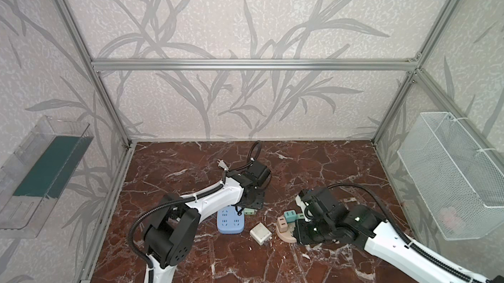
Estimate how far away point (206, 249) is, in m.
0.904
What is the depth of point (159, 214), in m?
0.538
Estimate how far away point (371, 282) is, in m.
0.839
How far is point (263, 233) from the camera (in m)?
0.914
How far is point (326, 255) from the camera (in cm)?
89.3
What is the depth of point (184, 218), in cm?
51.8
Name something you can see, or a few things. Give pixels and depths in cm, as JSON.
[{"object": "white plug adapter", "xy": [260, 232], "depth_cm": 91.5}]
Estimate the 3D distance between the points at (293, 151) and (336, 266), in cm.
52.9
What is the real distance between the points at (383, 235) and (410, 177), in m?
0.464
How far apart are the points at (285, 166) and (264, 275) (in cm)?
47.8
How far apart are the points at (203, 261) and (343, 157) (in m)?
0.755
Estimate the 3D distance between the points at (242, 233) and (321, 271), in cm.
29.0
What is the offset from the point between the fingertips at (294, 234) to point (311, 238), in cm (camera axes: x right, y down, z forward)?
2.3, -1.7, -10.3
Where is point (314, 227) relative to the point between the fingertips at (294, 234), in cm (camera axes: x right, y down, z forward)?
2.4, -5.0, -12.3
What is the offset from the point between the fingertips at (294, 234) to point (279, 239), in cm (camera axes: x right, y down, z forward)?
-2.2, 5.5, 14.5
